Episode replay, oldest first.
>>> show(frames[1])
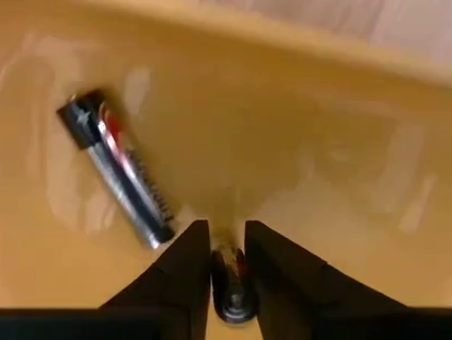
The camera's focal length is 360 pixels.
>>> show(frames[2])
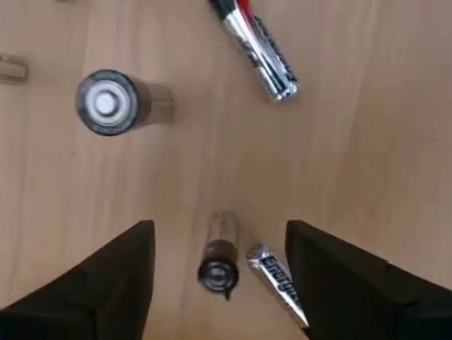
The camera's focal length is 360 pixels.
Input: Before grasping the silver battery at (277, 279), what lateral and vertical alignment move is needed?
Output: 1.9 cm right; 1.9 cm down.
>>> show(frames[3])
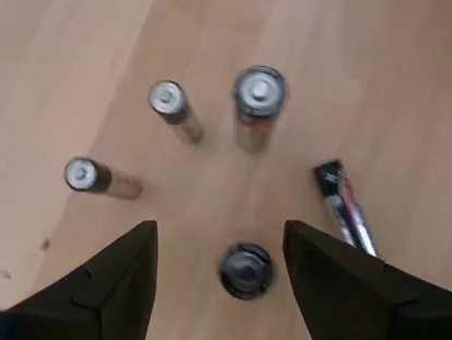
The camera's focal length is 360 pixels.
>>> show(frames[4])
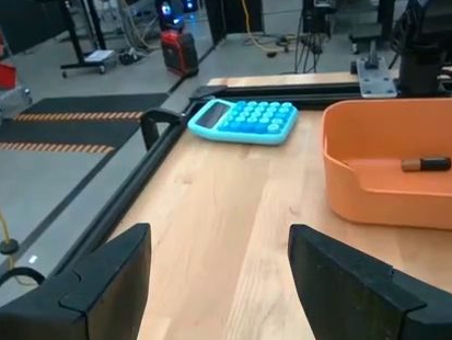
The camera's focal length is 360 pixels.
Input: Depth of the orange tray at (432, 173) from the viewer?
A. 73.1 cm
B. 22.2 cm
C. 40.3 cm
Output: C.
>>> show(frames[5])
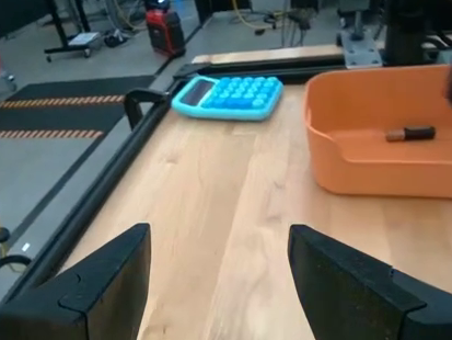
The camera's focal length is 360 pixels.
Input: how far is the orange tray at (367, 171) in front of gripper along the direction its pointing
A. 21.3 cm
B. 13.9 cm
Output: A.
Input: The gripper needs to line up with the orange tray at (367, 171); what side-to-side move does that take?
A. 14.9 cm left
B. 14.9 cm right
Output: B.
